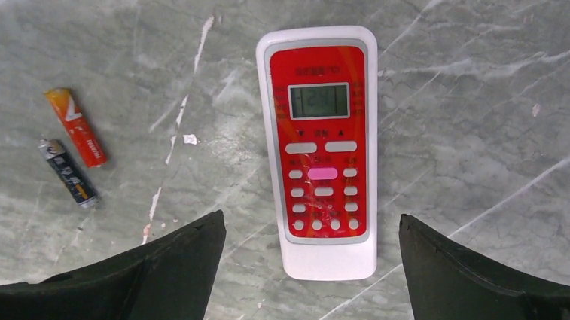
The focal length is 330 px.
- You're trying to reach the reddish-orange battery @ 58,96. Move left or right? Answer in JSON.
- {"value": "left"}
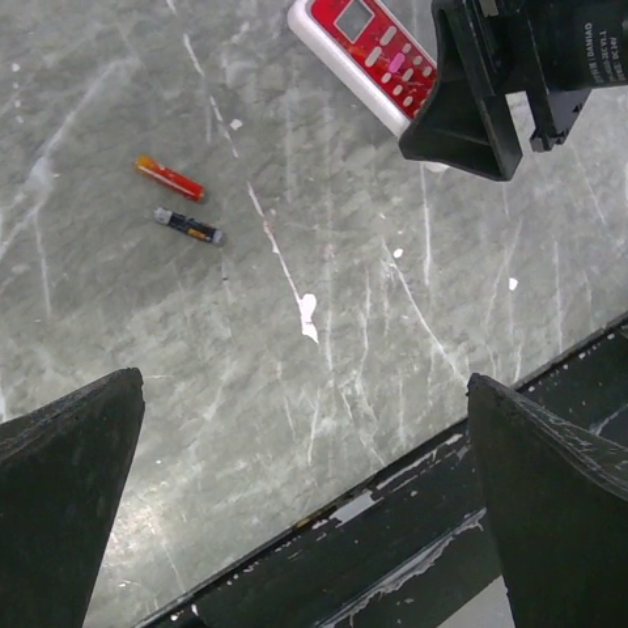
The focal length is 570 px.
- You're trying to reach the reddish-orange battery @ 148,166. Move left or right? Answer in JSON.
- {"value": "left"}
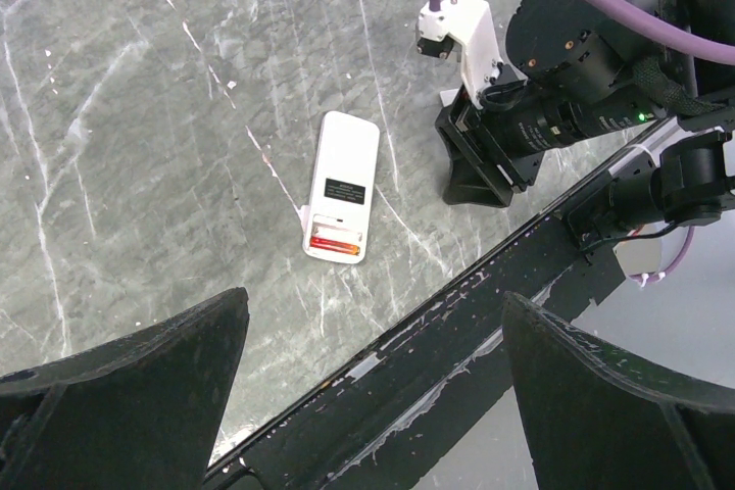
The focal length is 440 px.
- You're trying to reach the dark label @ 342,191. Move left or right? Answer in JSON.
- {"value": "left"}
